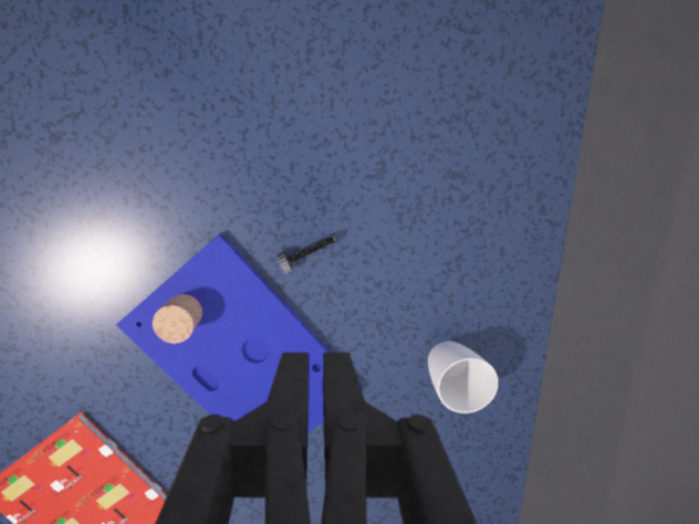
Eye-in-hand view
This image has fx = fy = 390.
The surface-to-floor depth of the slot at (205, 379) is 0.5cm.
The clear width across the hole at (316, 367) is 0.9cm.
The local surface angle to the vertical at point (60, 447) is 90°.
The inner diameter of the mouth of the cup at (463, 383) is 5.0cm.
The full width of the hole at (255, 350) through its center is 2.5cm.
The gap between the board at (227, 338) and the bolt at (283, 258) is 2.1cm.
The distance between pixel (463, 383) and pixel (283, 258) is 20.9cm.
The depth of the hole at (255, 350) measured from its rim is 0.4cm.
